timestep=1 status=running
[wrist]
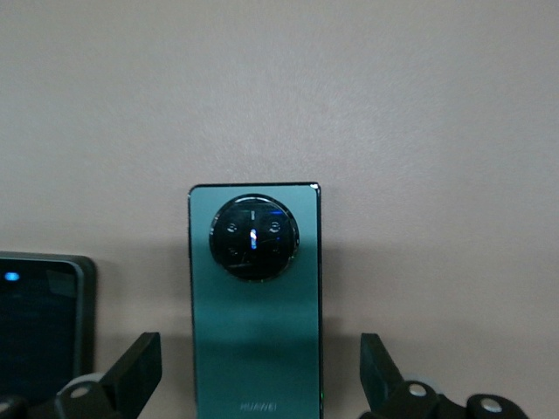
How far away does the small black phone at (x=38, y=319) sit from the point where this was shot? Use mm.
Around 180 mm
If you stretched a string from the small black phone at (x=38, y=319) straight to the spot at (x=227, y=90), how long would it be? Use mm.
Around 160 mm
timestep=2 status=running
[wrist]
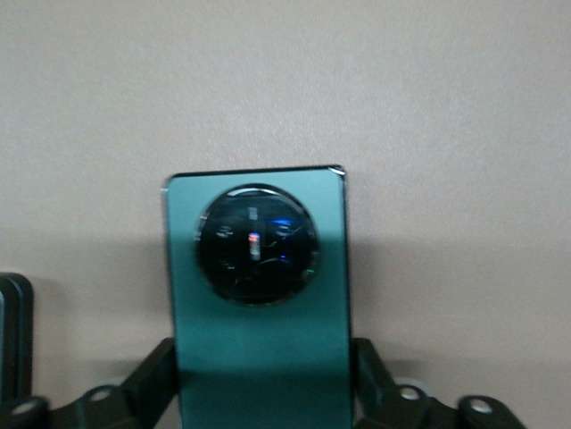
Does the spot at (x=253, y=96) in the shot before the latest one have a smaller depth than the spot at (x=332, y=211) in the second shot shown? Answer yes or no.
No
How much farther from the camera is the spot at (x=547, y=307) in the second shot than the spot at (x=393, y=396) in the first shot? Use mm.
44 mm
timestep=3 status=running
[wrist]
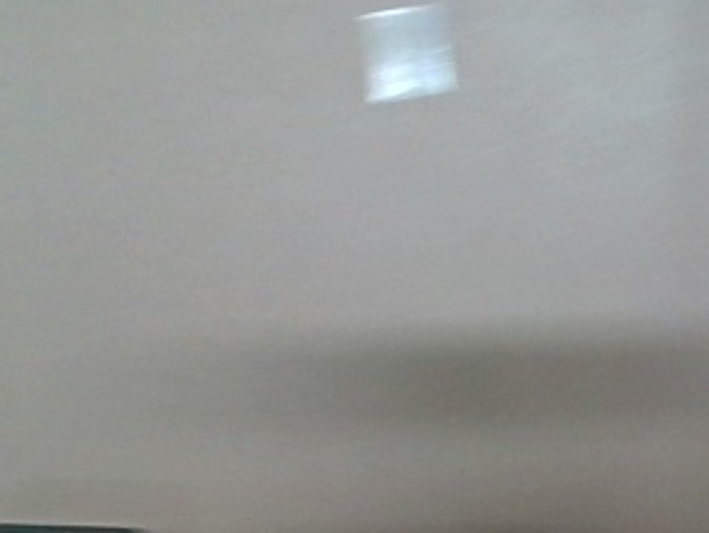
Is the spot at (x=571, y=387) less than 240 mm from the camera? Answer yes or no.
No
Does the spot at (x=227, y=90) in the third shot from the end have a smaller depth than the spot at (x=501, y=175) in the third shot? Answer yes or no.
Yes
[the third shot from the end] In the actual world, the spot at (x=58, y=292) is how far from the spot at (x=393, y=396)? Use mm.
Around 172 mm
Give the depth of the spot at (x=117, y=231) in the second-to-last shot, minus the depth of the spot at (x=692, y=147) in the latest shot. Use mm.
-173 mm
